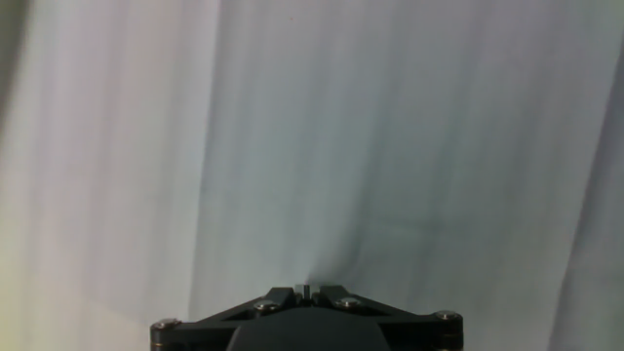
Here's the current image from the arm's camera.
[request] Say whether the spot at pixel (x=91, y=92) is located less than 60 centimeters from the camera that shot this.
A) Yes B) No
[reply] A
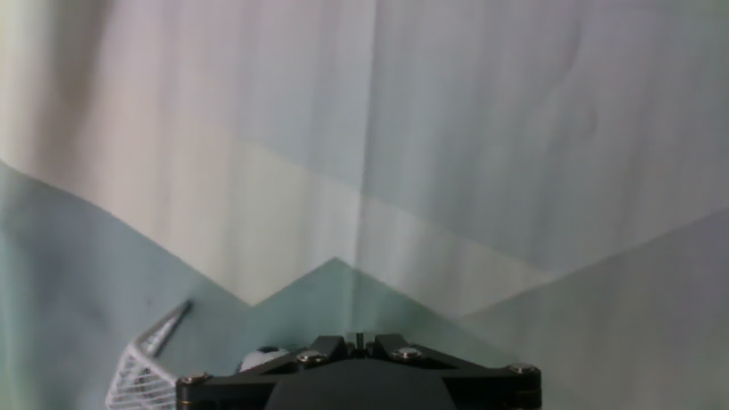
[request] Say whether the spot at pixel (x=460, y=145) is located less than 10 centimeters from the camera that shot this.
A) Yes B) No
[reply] B
